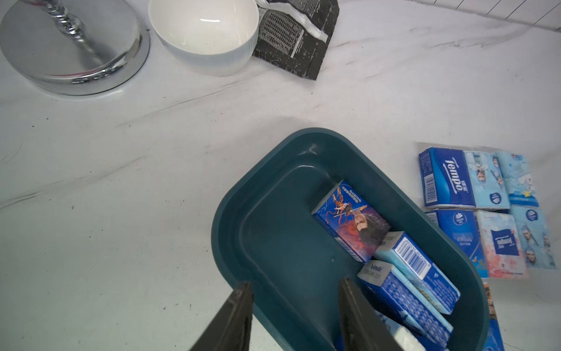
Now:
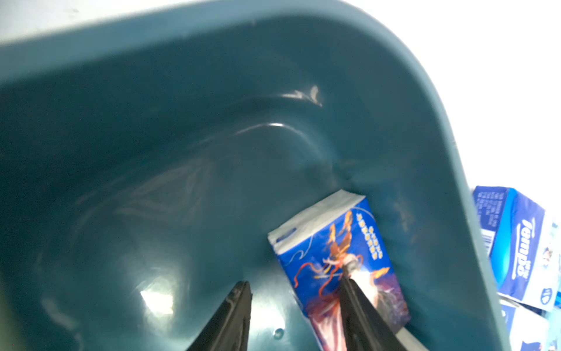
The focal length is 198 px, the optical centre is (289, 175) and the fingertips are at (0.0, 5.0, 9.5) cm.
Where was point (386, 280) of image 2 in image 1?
[367, 210]
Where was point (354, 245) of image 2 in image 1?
[345, 199]
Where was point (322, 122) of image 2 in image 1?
[318, 159]
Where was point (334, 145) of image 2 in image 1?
[327, 165]
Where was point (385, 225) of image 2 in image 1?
[360, 187]
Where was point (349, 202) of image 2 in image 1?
[339, 184]
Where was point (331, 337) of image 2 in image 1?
[352, 243]
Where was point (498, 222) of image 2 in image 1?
[432, 167]
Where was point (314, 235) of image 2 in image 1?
[328, 199]
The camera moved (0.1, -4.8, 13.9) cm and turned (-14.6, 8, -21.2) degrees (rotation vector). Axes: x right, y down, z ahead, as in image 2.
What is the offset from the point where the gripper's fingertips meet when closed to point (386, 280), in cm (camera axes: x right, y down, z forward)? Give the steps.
Same point in image 1: (367, 210)
Lens distortion: small
Corrected for the turn = (367, 210) rotated by (14.6, -8, 21.2) degrees = (328, 179)
Disparity in y = 179 - 280 = -101 px
Pixels from centre = 179 - 175 = 4 px
Depth = (focal length * move down - pixels from centre * move ahead) / disparity = (198 * (-4.8) - 4 * 13.9) / (-101) = (-950.4 - 55.6) / (-101) = -1006 / (-101) = 10.0 cm
Right of the camera ≈ 4.9 cm
Down from the camera ≈ 5.0 cm
From the fingertips = (right, down, depth) - fingertips = (4.9, 5.0, 10.0) - (0.0, 5.0, 9.5) = (4.9, 0.0, 0.5) cm
Would closing now pinch that exact spot? maybe
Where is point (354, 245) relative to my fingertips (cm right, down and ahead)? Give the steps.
Same point in image 1: (345, 199)
Lens distortion: small
Corrected for the turn = (345, 199) rotated by (14.6, -8, 21.2) degrees = (313, 162)
Disparity in y = 162 - 245 = -83 px
Pixels from centre = 162 - 175 = -13 px
Depth = (focal length * move down - pixels from centre * move ahead) / disparity = (198 * (-4.8) - (-13) * 13.9) / (-83) = (-950.4 - (-180.7)) / (-83) = -769.7 / (-83) = 9.3 cm
Right of the camera ≈ 3.0 cm
Down from the camera ≈ 3.0 cm
From the fingertips = (right, down, depth) - fingertips = (3.0, 3.0, 9.3) - (0.0, 5.0, 9.5) = (3.0, -2.0, -0.2) cm
Would closing now pinch that exact spot? no
